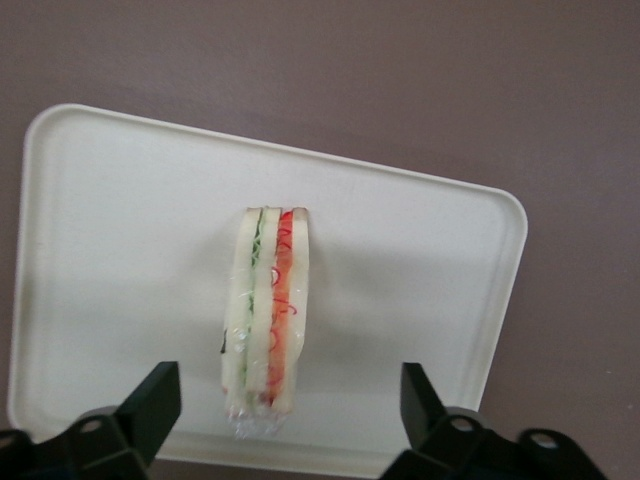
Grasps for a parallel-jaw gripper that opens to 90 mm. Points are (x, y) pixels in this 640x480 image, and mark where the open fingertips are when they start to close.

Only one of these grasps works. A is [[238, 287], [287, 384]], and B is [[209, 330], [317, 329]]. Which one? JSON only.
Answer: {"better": "B", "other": "too_narrow"}

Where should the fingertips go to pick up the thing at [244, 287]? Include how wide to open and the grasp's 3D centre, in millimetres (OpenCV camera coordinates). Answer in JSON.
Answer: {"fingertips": [[209, 309], [320, 317]], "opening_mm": 71, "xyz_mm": [-36, 44, 250]}

